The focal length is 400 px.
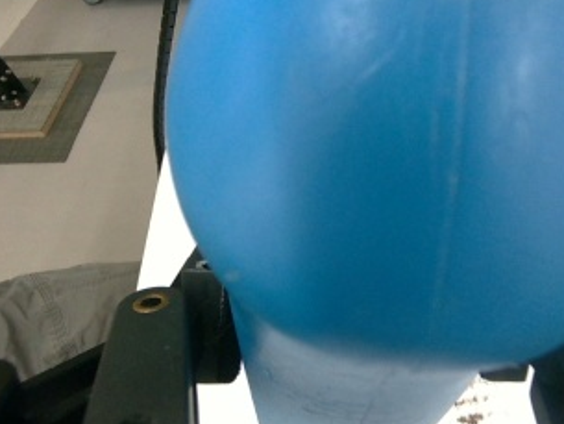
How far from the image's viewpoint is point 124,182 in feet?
4.165

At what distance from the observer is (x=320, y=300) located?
0.164 ft

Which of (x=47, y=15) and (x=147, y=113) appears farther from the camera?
(x=47, y=15)

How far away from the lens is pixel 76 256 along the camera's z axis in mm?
1135

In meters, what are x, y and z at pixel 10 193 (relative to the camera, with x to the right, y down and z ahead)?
(-0.835, -0.057, 1.293)

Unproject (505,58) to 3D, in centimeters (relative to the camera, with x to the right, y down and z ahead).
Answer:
(2.4, -1.6, 4.0)

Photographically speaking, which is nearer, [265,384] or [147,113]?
[265,384]

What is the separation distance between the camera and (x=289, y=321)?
0.172 feet

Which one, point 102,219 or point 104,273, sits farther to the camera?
point 102,219

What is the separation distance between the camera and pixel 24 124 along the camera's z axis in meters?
1.441

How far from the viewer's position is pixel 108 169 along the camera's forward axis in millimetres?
1312

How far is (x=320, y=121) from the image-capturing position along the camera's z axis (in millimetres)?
43

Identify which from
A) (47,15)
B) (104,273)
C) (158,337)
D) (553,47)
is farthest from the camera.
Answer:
(47,15)

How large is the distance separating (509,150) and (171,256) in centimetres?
32.9

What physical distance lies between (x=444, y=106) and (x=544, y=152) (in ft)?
0.041

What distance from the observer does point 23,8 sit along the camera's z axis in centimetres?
192.8

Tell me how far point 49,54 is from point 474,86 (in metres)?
2.029

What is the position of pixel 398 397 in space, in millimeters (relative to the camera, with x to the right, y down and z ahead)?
(20, 31, 66)

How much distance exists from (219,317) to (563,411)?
6.3 cm

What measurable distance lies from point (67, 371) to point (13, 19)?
232.3 cm

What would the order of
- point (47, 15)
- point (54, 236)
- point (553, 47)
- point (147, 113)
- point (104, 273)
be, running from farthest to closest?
point (47, 15) → point (147, 113) → point (54, 236) → point (104, 273) → point (553, 47)

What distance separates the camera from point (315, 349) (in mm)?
55

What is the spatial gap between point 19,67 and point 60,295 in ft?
5.177
